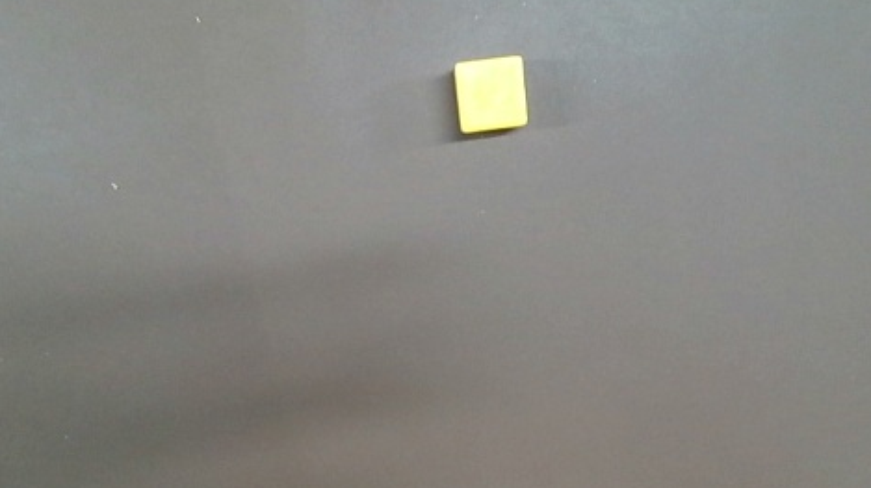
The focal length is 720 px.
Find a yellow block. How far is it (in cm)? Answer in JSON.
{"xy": [489, 86], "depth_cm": 53.1}
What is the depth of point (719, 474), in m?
0.664
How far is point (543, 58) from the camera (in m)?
0.562
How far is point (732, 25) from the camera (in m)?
0.554
